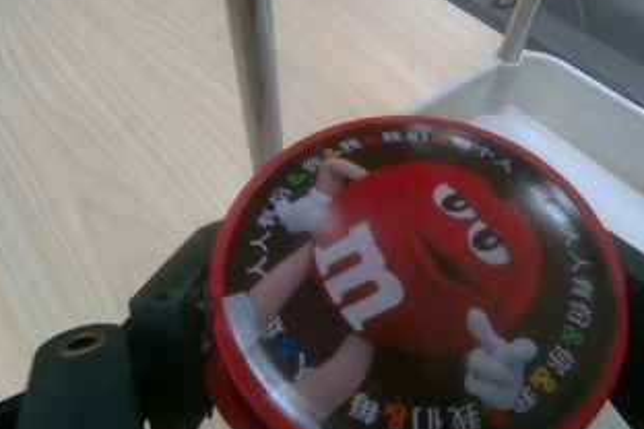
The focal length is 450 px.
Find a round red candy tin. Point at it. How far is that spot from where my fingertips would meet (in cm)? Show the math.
Where the fingertips would meet: at (391, 240), depth: about 11.2 cm
Round red candy tin: at (415, 279), depth: about 7.3 cm
Ahead = object depth - fingertip depth = 7.3 - 11.2 = -3.9 cm
Right of the fingertips: about 0.1 cm
Down from the fingertips: about 0.4 cm
Total distance = sqrt(ahead^2 + right^2 + down^2) = sqrt((-3.9)^2 + 0.1^2 + 0.4^2) = 3.9 cm
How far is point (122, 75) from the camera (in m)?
0.33
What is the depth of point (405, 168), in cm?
8.4
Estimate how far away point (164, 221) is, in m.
0.26
